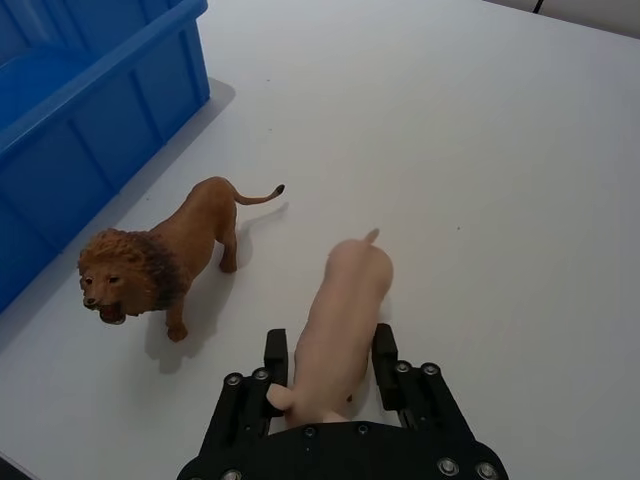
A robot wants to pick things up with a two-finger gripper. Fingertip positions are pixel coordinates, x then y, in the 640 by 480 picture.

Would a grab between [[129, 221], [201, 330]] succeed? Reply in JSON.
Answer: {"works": true}

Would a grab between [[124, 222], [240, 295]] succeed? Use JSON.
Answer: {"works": true}

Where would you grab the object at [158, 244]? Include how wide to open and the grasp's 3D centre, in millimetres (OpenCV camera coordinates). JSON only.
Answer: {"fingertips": [[140, 231], [225, 273]], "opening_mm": 46, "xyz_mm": [-59, 5, 170]}

